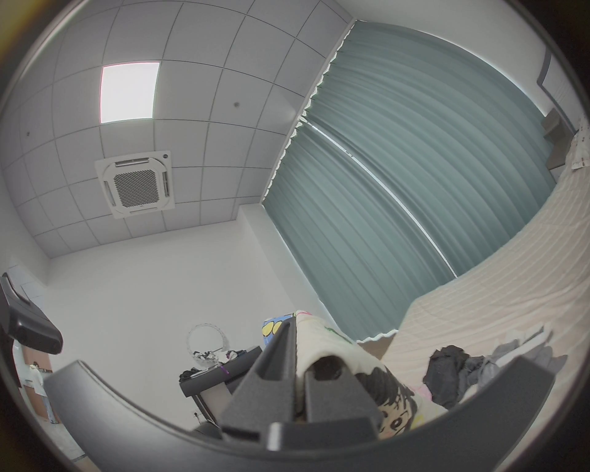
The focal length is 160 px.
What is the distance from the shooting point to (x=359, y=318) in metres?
1.826

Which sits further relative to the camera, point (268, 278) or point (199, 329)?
point (268, 278)

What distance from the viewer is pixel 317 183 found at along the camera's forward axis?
6.369ft

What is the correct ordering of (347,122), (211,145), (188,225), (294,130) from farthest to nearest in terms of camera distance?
(188,225) → (294,130) → (211,145) → (347,122)

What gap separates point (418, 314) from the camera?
2.700 feet

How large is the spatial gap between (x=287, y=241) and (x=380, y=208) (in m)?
1.618

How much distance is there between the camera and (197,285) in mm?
2000

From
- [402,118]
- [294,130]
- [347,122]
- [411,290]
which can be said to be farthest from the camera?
[294,130]

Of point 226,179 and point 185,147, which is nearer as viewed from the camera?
point 185,147

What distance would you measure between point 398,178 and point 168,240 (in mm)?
3182

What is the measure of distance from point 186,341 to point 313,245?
6.930ft

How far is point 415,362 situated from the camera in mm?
461

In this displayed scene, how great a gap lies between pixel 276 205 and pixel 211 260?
4.624 ft

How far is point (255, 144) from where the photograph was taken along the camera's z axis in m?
1.982

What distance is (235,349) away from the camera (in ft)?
5.590

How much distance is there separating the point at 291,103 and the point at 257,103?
18.87 inches

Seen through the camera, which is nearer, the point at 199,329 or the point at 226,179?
the point at 199,329

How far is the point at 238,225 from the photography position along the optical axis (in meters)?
2.920

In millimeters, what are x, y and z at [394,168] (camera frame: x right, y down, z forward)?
(899, -617, 1227)

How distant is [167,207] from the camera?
1901 millimetres

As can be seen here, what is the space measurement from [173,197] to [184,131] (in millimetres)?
963

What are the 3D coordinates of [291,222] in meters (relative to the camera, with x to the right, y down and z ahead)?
(-0.054, -0.218, 2.498)

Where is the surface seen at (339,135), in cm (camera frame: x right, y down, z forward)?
(49.7, -112.8, 155.7)
